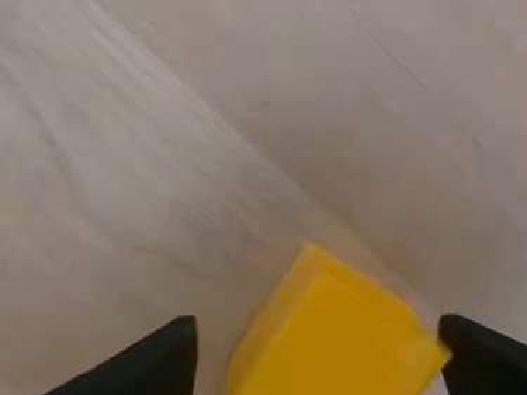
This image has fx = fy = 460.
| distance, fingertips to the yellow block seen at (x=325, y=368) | 2.1 cm |
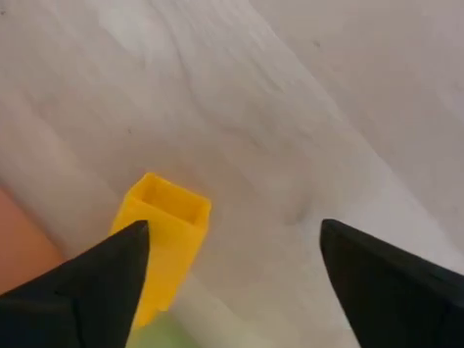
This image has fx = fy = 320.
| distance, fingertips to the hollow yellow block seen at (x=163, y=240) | 2.4 cm |
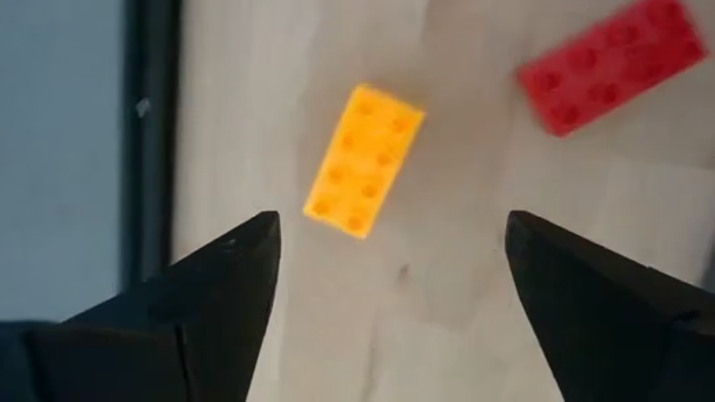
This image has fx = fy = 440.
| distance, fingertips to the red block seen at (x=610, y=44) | 12.2 cm |
